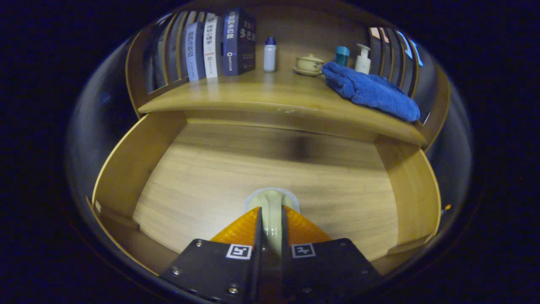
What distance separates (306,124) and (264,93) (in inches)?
5.67

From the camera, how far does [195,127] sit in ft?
0.981

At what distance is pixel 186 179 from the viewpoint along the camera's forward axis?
0.662ft

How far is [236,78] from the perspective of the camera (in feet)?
0.808

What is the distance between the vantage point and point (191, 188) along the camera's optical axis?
0.191 metres

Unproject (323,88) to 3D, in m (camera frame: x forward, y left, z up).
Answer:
(0.221, -0.099, 0.152)

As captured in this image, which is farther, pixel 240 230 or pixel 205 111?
pixel 205 111

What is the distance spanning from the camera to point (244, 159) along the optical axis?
0.797 feet

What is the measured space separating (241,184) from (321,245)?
0.163 m

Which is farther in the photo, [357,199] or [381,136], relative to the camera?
[381,136]

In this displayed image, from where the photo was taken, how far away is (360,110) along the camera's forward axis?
16.4 centimetres

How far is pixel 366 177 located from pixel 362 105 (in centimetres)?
15.5

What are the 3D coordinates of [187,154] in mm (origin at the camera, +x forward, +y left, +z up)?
(242, 169, 8)

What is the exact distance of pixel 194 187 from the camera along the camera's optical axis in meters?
0.193

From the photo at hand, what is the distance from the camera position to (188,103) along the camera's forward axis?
0.156 meters

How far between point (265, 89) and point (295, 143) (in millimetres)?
140

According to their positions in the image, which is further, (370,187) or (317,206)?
(370,187)

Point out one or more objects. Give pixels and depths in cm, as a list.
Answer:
- pale cup [271,204]: 14.0 cm
